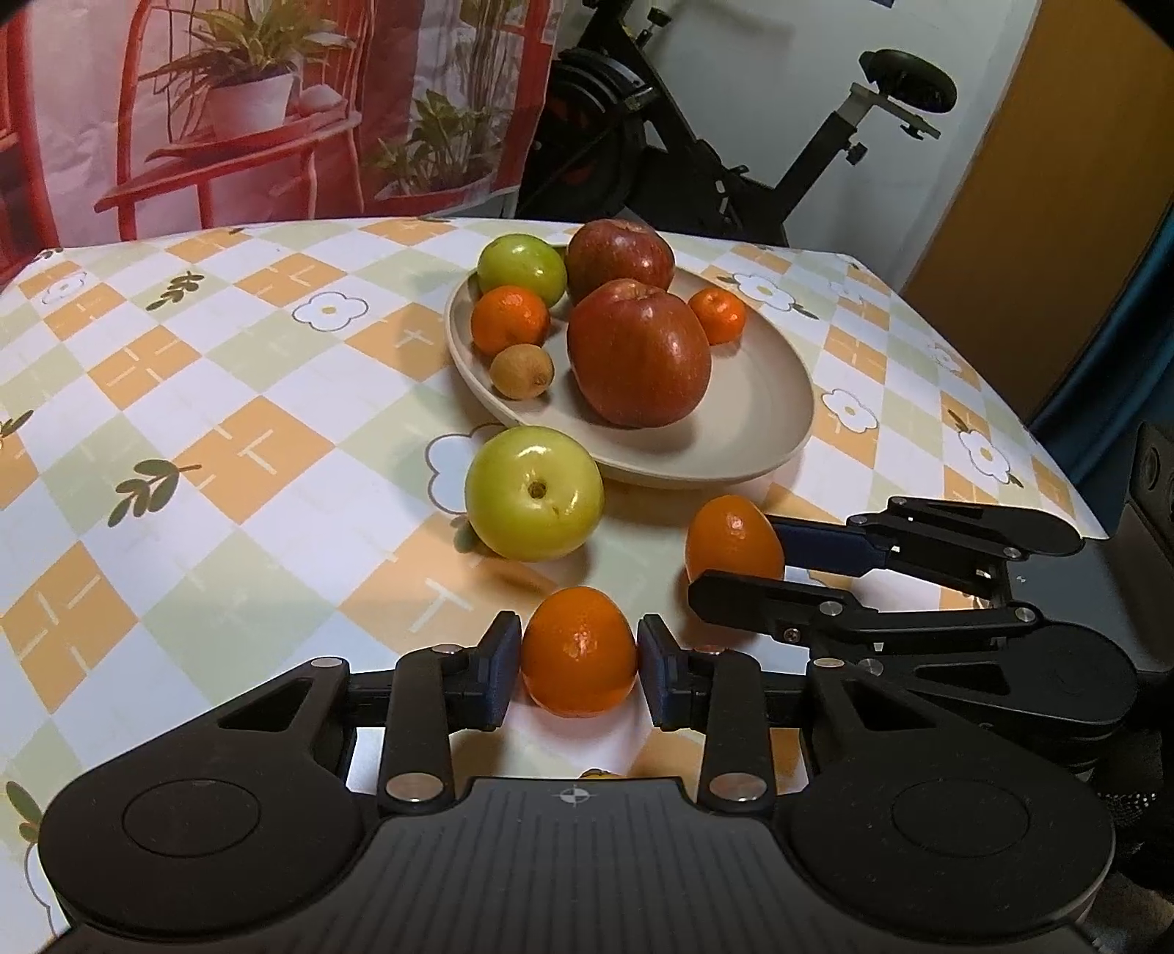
- Between the beige plate and the green apple seen at [532, 485], what's closest to the camera? Answer in a sentence.
- Out of the beige plate and the green apple seen at [532, 485], closest to the camera is the green apple.
- Estimate the green apple seen at [532, 485]'s real width, not how big it looks in the image. Answer in a sentence.
- The green apple seen at [532, 485] measures 4.6cm across.
- Tell me how far into the scene the exercise bike seen at [593, 164] sits, measured from the camera. Answer in a sentence.
- The z-distance from the camera to the exercise bike seen at [593, 164] is 114.8cm.
- Need depth of the tangerine seen at [577, 641] from the camera. Answer in a sentence.
- The distance from the camera to the tangerine seen at [577, 641] is 14.5cm.
